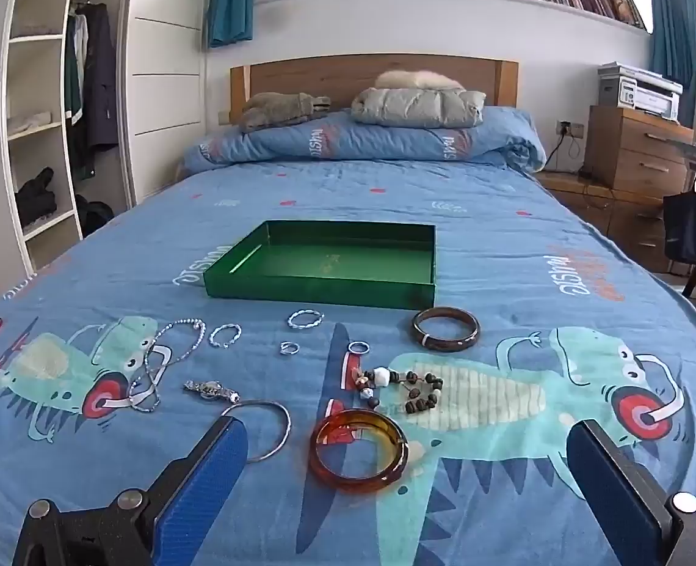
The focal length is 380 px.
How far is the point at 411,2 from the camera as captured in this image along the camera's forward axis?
1586 mm

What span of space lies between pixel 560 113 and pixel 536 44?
16.40 inches

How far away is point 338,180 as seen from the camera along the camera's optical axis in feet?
3.77

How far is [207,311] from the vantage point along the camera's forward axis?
0.46 meters

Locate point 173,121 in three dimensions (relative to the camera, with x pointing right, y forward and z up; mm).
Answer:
(-974, 1764, 873)

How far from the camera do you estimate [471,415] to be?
28.8 cm

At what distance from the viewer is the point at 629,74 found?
1.26 metres

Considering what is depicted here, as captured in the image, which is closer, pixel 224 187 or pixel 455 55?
pixel 224 187

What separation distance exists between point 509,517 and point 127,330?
473 millimetres

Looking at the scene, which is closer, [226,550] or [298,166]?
[226,550]

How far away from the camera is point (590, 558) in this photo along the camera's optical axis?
160 millimetres

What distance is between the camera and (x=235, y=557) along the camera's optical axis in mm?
198

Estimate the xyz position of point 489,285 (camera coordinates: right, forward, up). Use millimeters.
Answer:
(191, 484, -2)

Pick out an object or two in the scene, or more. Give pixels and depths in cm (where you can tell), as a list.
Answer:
- dark bangle (445, 329)
- bead bracelet (407, 385)
- thin silver bangle (261, 430)
- folded duvet (362, 143): 146.0 cm
- watch (211, 391): 33.3 cm
- empty green tray (313, 283): 44.4 cm

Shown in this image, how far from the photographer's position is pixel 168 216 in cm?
91.7

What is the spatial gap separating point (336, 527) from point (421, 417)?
11.8 cm

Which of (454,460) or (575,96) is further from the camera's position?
(575,96)

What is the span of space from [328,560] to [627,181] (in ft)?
6.41
